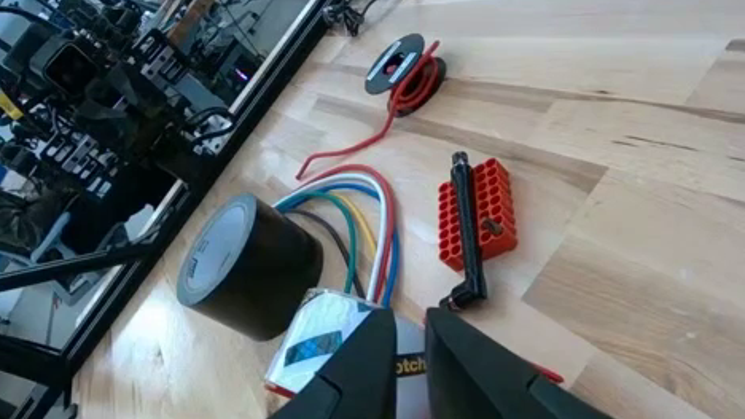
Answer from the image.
gap between jaw tips and the black spool at (252, 263)? Answer in cm. -> 29.1 cm
